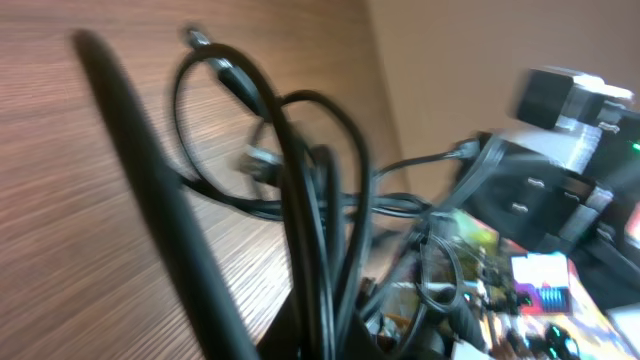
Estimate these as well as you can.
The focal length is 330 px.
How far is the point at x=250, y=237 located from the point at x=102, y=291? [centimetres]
15.7 cm

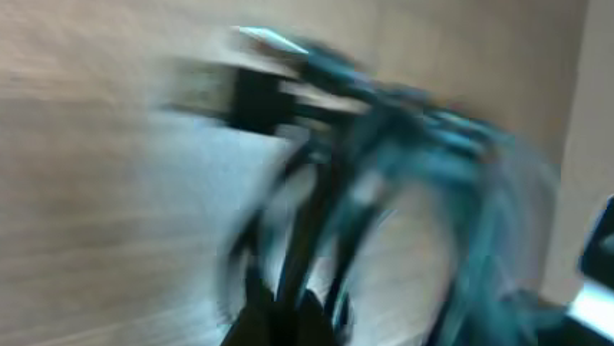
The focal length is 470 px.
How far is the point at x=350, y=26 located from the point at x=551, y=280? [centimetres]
69.8 cm

